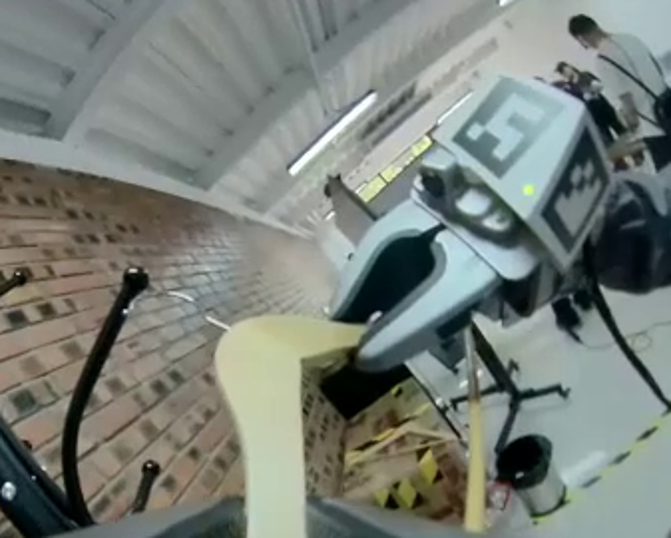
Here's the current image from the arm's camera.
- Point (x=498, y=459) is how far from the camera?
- 116.4 cm
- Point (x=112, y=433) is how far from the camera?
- 40.3 cm
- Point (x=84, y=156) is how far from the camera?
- 112.4 cm
